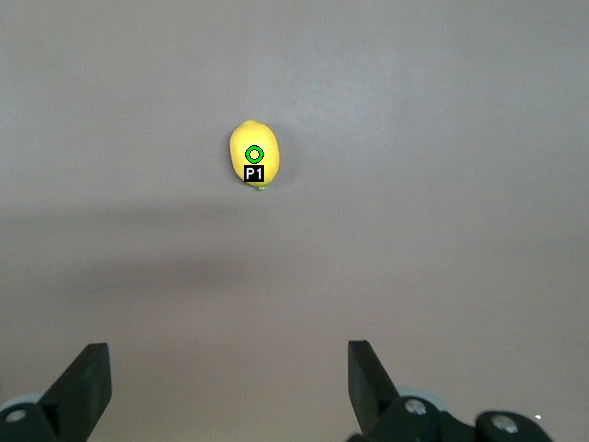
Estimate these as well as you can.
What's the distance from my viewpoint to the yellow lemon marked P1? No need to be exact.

516 mm

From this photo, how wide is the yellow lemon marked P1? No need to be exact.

65 mm

